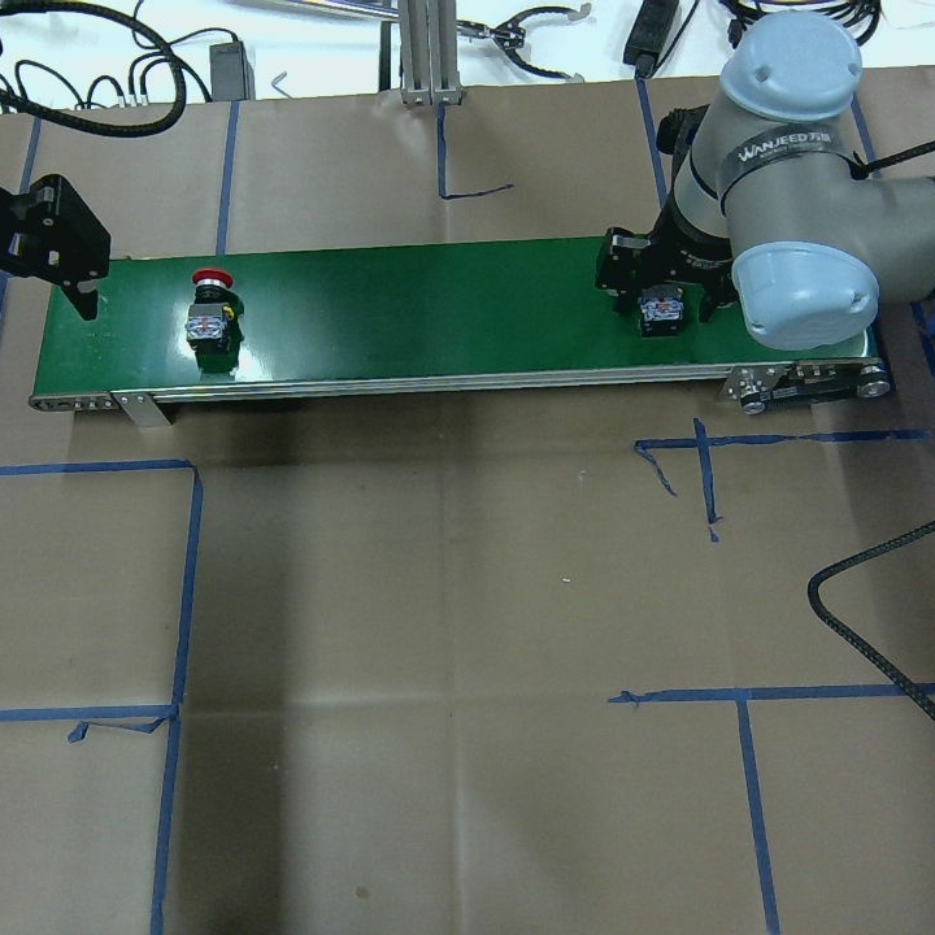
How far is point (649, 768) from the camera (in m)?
0.758
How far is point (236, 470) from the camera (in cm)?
88.9
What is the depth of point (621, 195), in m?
1.000
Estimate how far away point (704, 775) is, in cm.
75.1
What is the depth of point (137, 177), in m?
1.049
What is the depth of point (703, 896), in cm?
71.5
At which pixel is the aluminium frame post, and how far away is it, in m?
(429, 27), 0.972 m
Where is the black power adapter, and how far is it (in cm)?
(652, 24), 120.9 cm
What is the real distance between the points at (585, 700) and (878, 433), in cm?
38.7
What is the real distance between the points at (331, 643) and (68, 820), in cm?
26.3
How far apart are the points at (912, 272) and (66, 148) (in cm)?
94.4
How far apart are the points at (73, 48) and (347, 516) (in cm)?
84.7
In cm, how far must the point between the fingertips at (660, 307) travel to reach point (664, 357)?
5.1
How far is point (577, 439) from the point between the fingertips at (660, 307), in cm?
14.7
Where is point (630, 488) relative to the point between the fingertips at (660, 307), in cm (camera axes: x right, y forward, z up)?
-2.5, 1.3, -17.0
